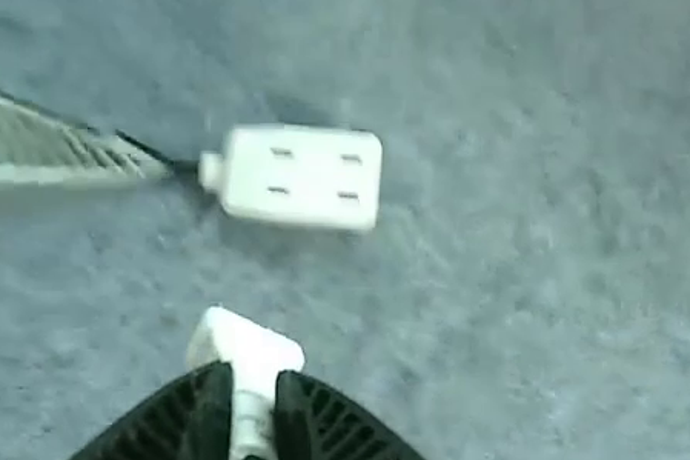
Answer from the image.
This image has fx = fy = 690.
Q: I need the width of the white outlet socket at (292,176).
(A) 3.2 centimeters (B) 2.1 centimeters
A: A
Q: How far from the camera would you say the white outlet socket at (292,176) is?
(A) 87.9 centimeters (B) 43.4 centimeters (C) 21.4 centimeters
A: C
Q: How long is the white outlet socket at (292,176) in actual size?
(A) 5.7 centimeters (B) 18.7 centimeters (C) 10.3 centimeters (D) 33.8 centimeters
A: A
